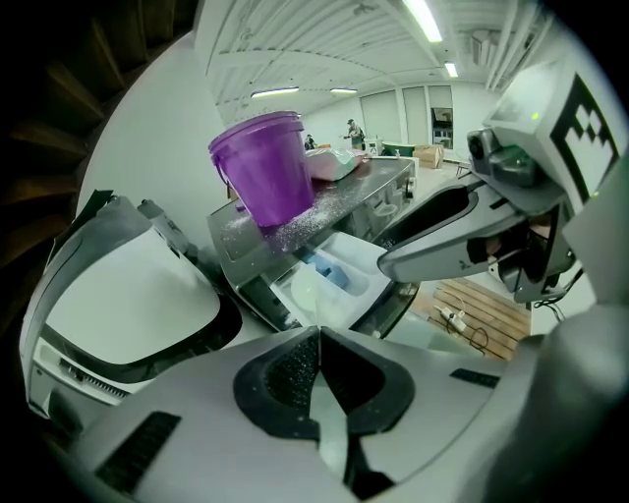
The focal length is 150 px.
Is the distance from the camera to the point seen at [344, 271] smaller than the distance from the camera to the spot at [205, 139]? yes
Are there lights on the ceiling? Yes, several are lit.
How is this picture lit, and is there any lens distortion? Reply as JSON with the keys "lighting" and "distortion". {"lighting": "bright indoor light from ceiling lights", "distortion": "strong fisheye curving with dark corners"}
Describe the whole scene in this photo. A wide, rounded view shows a bright room with a pale ceiling, seen past the grey and black parts of a gripper in the foreground. A purple bucket stands on a dark, speckled surface, with a white tray-like compartment holding a blue item below it. Someone is visible in the far background, and there are wooden slats on the floor to the right.
